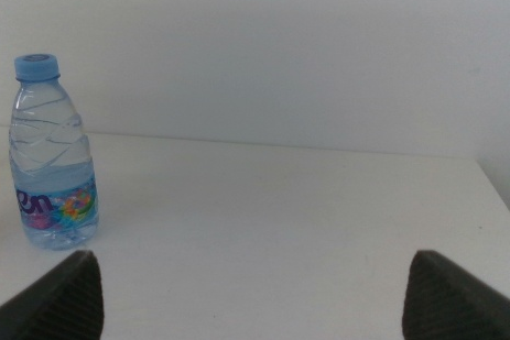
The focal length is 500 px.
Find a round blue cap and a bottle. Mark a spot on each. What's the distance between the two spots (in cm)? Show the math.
Round blue cap: pixel (35, 66), depth ≈ 38.3 cm
Bottle: pixel (50, 151), depth ≈ 40.1 cm
Difference across the image ≈ 6.5 cm
Depth difference = 40.1 - 38.3 = 1.8 cm
Distance = sqrt(difference across the image^2 + depth difference^2) = sqrt(6.5^2 + 1.8^2) = 6.7 cm
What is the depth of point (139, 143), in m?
0.66
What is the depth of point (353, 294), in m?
0.40
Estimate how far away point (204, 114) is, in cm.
65.4
